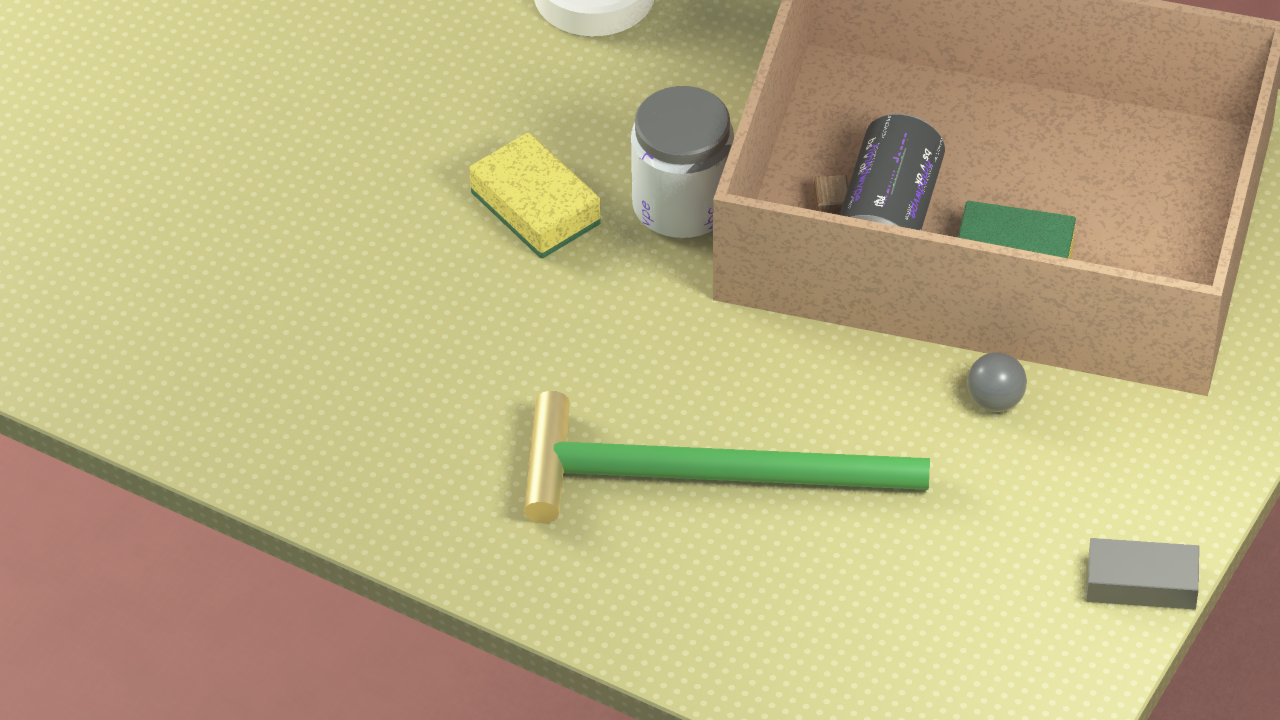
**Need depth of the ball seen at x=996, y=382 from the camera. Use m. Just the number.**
3.48

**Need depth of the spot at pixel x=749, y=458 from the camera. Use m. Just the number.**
3.45

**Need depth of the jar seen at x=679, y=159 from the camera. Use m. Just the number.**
3.56

